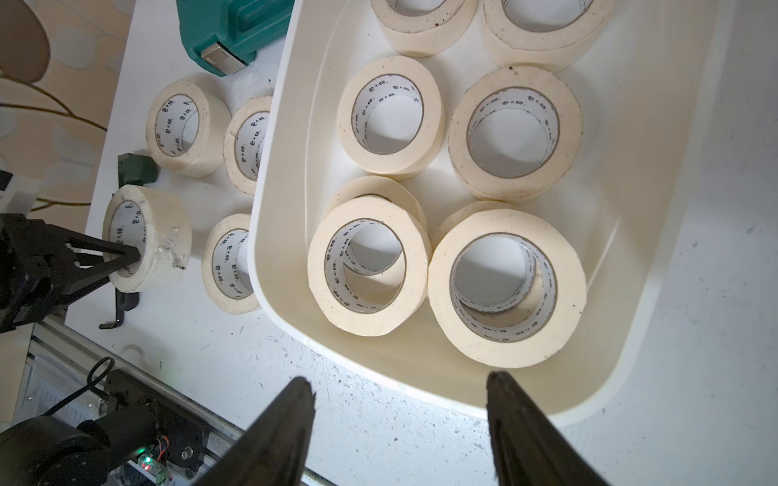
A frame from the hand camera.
Input: Compute the distance along the gripper's forward axis from the finger tips to the storage box near (631, 211).
A) 19.1 in B) 10.1 in C) 2.8 in D) 5.4 in
Output: D
Input: What planar nudge makes the fingers point straight at the storage box near (631, 211)?
A) 7.2 in to the left, 0.4 in up B) 7.2 in to the right, 0.4 in up
Output: B
Input: Left or right of the gripper: the art tape near (507, 290)?
A) right B) left
Output: A
Input: How far past the fingertips, in the pointing direction, is the art tape near (507, 290)?
A) 6.5 in B) 3.8 in C) 2.2 in D) 1.3 in
Output: A
